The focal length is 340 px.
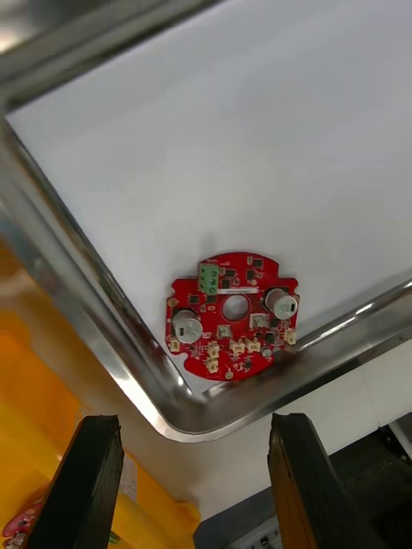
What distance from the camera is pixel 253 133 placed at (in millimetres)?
186

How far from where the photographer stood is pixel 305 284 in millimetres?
233

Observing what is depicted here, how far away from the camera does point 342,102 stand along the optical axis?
7.46 inches

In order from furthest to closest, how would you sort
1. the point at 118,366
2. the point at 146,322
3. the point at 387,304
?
the point at 387,304 → the point at 146,322 → the point at 118,366

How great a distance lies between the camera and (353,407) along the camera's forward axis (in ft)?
0.995

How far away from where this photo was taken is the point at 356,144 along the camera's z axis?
7.91 inches

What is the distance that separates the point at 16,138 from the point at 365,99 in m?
0.189

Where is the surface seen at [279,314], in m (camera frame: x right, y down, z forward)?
(0.051, 0.030, 0.210)

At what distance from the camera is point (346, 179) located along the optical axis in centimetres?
20.8

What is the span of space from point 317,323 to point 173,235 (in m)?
0.129

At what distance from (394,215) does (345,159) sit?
0.058 metres

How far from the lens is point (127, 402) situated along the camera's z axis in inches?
9.68

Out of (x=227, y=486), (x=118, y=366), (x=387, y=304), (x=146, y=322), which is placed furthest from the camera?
(x=227, y=486)

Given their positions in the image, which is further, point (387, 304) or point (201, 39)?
point (387, 304)

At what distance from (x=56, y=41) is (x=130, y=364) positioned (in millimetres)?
165

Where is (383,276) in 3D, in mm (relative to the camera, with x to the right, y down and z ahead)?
(136, 8, 245)

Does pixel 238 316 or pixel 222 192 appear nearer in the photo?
pixel 222 192

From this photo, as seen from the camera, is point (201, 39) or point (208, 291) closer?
point (201, 39)

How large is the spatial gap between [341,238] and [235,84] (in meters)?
0.119

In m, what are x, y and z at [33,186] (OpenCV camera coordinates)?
(-0.082, -0.040, 0.167)

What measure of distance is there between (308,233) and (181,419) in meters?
0.152

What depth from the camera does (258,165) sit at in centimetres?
19.4

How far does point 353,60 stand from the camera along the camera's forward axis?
0.182 metres
